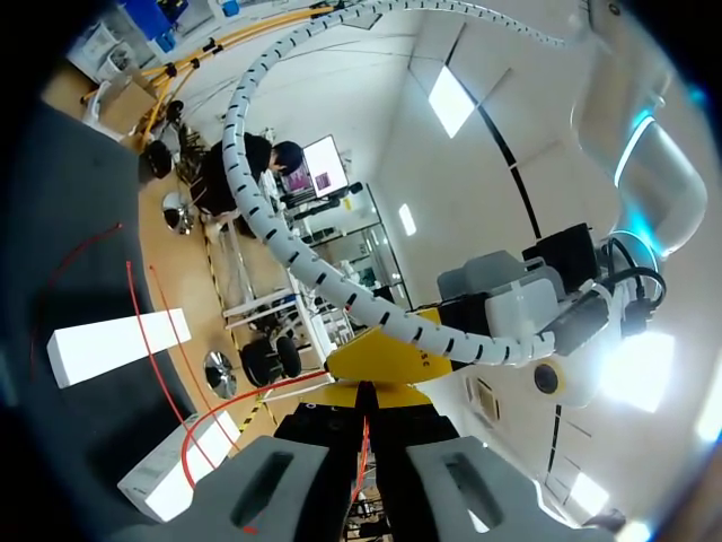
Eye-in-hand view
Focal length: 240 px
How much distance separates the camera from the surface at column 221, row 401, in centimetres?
129.8 centimetres or so.

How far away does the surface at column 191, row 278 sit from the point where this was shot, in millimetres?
Depth: 1481 millimetres.

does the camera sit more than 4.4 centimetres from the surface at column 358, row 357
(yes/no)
Yes

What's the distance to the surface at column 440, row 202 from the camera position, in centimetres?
Its depth is about 305.3 centimetres.

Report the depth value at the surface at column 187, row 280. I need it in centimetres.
143.2 centimetres, roughly.

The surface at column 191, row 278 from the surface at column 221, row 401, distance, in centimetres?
It comes to 95.4 centimetres.

